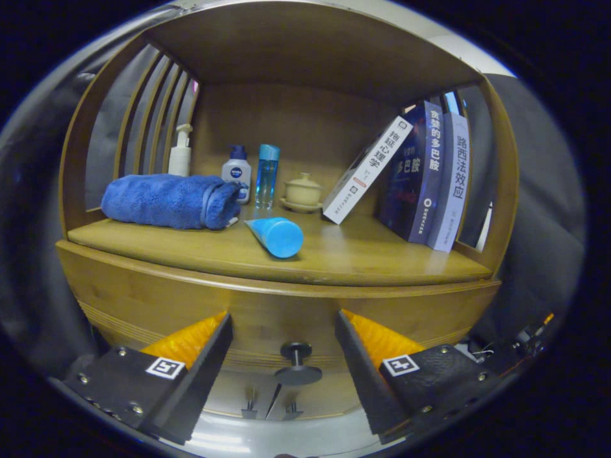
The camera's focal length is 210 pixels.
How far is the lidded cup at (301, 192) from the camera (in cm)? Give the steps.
Physical size ≈ 6.8 cm
Edge pixels: (284, 192), (321, 192)
Size in the image = 321 − 284 = 37 px
Distance from the camera = focal length × physical size / size in the image = 210 × 6.8 / 37 = 38.6 cm
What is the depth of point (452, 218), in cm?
22.4
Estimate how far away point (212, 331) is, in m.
0.113
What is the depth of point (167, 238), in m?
0.176
